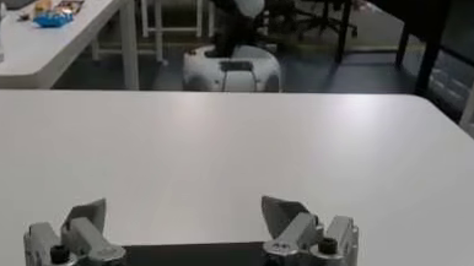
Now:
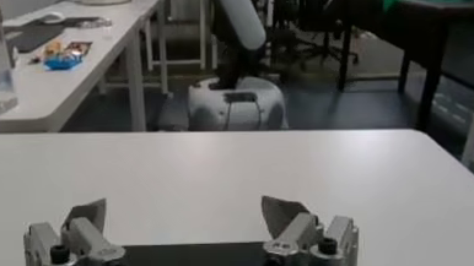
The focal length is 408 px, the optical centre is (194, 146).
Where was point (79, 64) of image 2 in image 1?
[70, 22]
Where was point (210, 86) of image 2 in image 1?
[206, 54]
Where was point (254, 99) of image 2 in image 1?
[251, 69]
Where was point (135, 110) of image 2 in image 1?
[128, 75]
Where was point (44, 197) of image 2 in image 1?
[29, 153]
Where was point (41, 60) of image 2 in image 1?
[30, 17]
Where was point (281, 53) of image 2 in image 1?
[279, 23]
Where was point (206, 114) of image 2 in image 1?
[202, 82]
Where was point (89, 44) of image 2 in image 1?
[80, 3]
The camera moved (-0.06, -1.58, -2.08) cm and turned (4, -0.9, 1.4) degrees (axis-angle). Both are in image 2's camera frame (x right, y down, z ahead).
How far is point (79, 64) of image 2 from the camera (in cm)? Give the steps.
Match in image 1: (70, 22)
Lens distortion: small
With the camera's turn undone = (70, 22) rotated by (-4, 0.9, -1.4) degrees = (77, 56)
Parallax in y = 56 − 64 = -8 px, too small to triangulate
Estimated depth ≈ 101.8 cm
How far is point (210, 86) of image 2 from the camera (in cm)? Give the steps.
Match in image 1: (206, 54)
Lens distortion: small
With the camera's turn undone = (206, 54) rotated by (-4, 0.9, -1.4) degrees = (210, 83)
Parallax in y = 83 − 86 = -3 px, too small to triangulate
Estimated depth ≈ 249.8 cm
